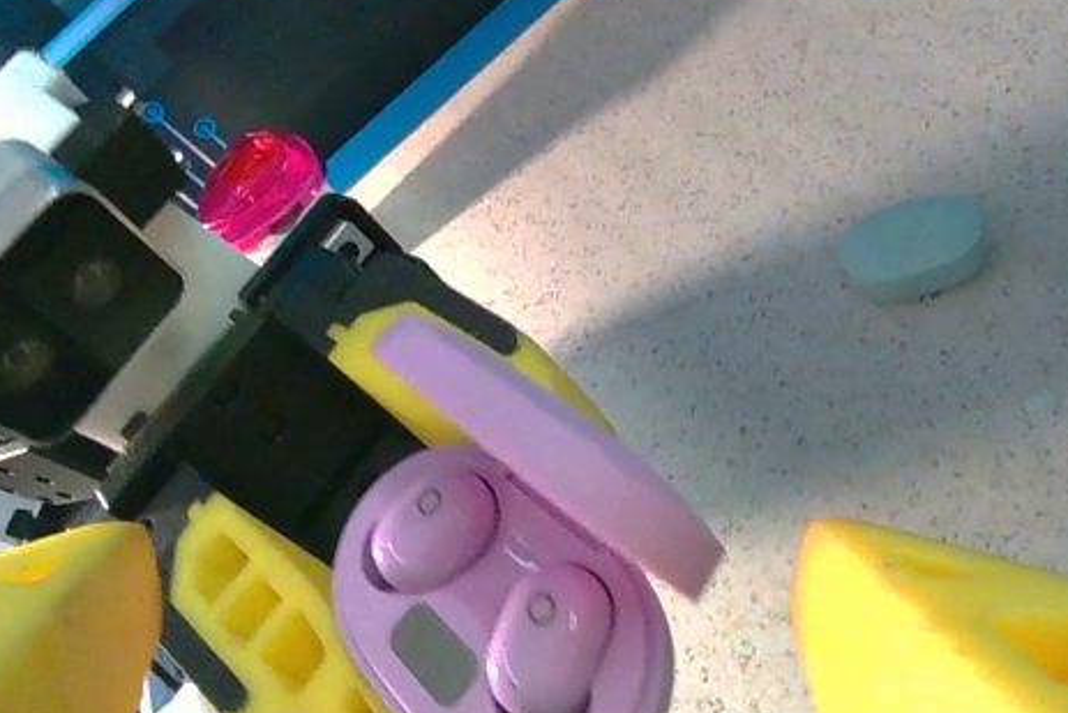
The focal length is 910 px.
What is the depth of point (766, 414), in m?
0.41
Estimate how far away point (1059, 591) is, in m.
0.07
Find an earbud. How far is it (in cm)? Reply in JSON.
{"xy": [552, 633], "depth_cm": 12.5}
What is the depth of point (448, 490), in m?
0.14
